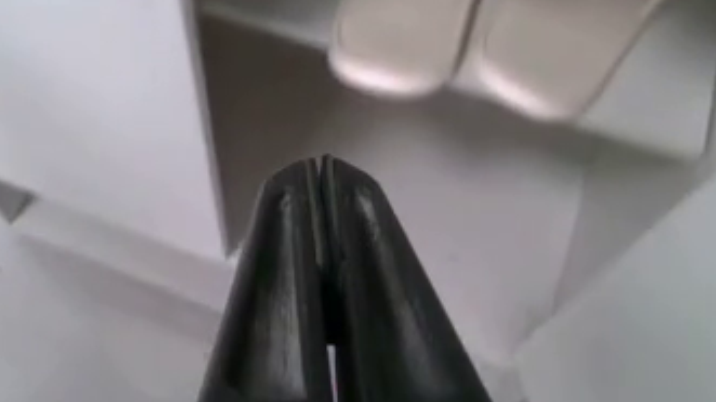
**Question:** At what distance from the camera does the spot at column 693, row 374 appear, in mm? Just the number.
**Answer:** 393

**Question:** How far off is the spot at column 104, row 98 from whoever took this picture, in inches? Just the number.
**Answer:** 17.6

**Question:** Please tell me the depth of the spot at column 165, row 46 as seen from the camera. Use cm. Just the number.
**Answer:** 38.0

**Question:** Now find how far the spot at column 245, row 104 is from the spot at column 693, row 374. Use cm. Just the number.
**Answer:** 45.8

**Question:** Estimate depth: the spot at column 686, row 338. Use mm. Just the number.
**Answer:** 394

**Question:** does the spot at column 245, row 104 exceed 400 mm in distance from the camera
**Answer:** Yes.

